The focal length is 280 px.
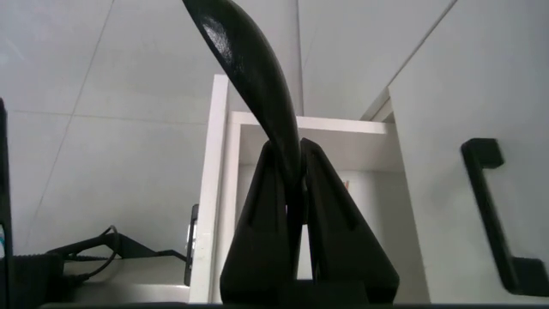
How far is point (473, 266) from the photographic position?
21.6cm

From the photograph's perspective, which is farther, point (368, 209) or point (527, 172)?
point (368, 209)

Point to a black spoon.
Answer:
(244, 64)

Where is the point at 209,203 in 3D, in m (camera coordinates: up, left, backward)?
(-0.047, 0.061, -0.275)

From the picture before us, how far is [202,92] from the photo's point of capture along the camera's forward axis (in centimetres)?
91.6

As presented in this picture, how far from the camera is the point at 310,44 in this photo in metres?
0.89

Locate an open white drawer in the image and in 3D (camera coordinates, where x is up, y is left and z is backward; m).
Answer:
(353, 150), at (0.009, -0.126, -0.426)

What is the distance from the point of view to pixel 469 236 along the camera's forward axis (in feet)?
0.73

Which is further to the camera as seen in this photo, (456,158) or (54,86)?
(54,86)

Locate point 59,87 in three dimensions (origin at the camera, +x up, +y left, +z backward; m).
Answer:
(0.229, 0.696, -0.909)

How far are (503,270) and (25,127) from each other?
113.9cm

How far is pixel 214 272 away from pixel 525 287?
9.30 inches

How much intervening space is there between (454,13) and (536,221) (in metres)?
0.19

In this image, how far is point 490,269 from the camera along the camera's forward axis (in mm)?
202

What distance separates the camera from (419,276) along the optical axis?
0.42 m

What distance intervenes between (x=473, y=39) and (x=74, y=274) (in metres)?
0.65

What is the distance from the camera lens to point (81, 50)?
3.181ft

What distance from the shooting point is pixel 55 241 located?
72.6 centimetres

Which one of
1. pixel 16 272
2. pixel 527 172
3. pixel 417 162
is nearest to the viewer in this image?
pixel 527 172
